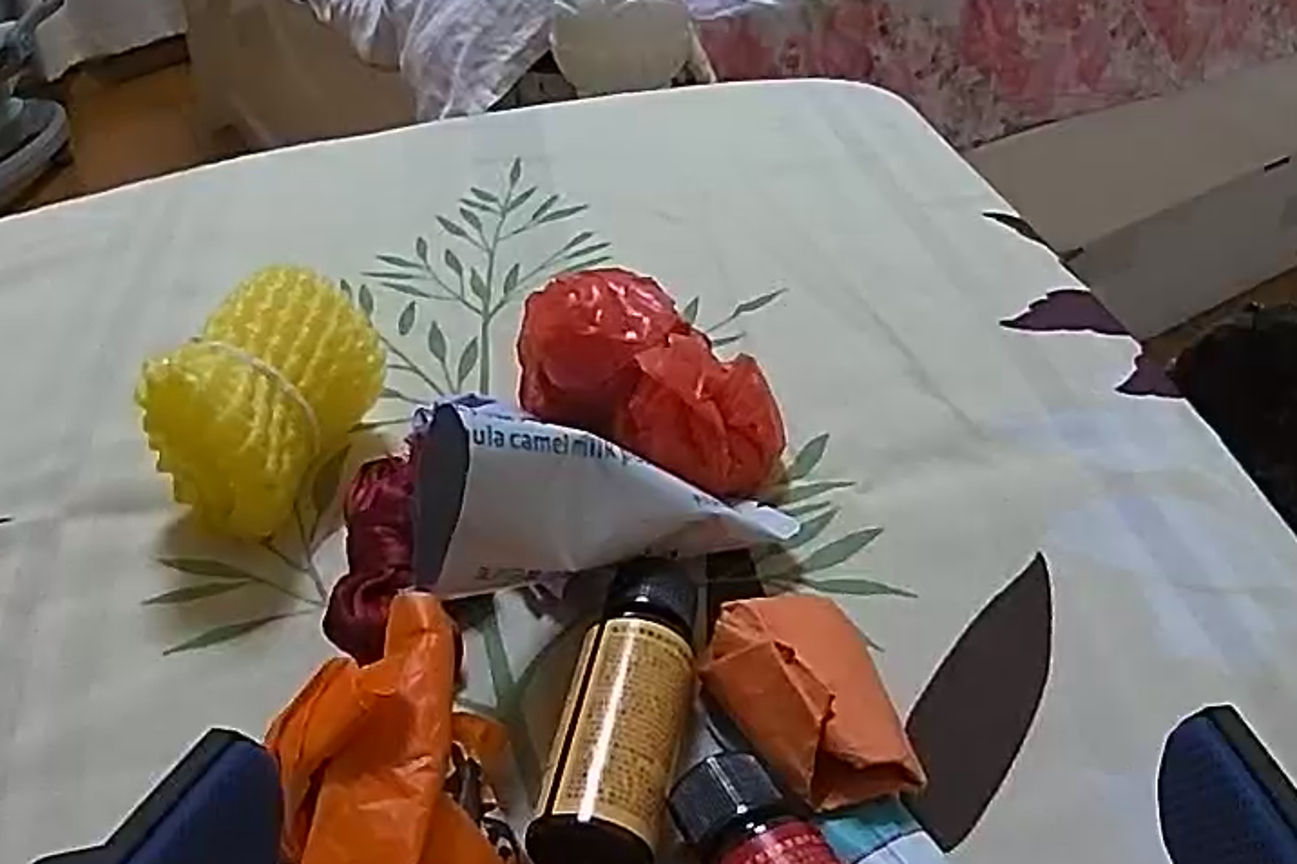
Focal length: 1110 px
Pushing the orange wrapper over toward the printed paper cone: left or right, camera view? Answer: Left
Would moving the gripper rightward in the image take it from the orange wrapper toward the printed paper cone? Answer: No
